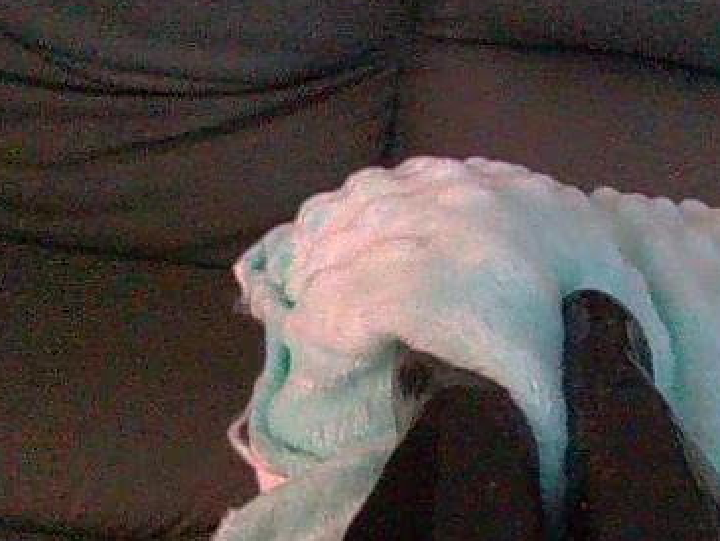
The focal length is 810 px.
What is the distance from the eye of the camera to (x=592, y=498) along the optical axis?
62 mm

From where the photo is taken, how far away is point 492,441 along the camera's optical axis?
2.68 inches

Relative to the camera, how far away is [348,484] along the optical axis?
0.09m

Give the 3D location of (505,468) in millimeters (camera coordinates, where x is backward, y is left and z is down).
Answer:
(-65, -12, 17)

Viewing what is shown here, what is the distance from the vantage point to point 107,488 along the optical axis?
0.45 meters

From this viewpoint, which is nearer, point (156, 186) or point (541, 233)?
point (541, 233)

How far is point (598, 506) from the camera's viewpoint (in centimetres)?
6.1

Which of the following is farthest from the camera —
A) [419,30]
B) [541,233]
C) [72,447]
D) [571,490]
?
[419,30]

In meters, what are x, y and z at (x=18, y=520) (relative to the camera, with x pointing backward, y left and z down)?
(-0.422, 0.169, 0.125)

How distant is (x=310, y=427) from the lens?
0.381 ft

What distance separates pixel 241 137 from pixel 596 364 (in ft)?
1.75

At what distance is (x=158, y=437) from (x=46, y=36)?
27.8 cm

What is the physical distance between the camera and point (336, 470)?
9.2 centimetres

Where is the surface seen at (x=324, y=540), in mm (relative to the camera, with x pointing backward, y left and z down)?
(-81, 3, 27)

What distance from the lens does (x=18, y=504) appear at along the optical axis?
42.7 centimetres

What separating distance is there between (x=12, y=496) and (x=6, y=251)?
208mm

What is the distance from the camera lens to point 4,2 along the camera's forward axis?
1.822 feet

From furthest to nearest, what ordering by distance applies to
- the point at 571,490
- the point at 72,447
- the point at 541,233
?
the point at 72,447
the point at 541,233
the point at 571,490

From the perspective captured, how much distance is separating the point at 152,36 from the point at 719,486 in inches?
21.96

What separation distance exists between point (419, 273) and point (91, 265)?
528 millimetres

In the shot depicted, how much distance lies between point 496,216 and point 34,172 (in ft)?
1.72

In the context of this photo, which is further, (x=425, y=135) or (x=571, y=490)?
(x=425, y=135)

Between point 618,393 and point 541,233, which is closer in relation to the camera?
point 618,393
